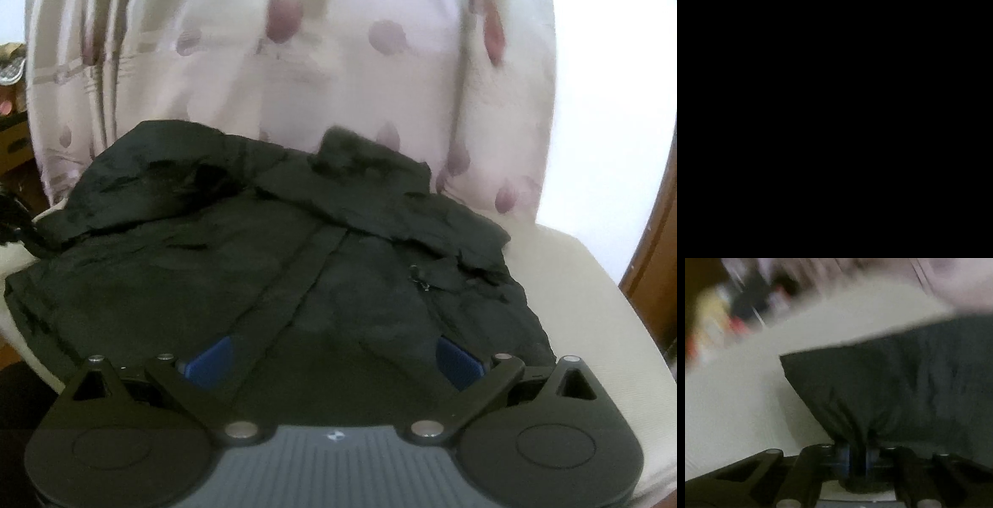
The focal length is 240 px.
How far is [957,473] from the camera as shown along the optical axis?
0.238 ft

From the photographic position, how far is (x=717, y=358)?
20.0 centimetres

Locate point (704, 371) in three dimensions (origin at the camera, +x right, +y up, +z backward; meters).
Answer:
(-0.121, 0.010, -0.188)

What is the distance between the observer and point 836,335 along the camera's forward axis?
0.270 metres

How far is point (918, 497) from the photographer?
0.201 ft

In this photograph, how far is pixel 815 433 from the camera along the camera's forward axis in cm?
18.2

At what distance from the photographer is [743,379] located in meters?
0.194

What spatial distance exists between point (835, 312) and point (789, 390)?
0.476 feet

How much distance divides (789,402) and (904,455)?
0.121m

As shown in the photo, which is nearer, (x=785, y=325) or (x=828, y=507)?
(x=828, y=507)

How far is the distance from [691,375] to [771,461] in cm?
14.3

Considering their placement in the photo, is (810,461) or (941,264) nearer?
(810,461)

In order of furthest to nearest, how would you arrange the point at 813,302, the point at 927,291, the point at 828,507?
the point at 927,291, the point at 813,302, the point at 828,507

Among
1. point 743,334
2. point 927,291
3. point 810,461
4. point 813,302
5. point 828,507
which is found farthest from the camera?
point 927,291

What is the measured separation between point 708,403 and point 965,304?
1.815 feet

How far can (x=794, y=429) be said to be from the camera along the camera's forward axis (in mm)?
179

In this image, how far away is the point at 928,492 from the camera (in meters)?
0.064

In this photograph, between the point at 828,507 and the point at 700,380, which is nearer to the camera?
the point at 828,507

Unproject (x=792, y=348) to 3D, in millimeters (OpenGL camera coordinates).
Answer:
(-47, 34, -236)

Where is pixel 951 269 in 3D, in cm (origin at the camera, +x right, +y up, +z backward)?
(25.9, 27.0, -47.0)

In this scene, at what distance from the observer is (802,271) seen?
0.654 metres

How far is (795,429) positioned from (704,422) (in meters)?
0.071

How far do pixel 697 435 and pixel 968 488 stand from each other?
169 millimetres
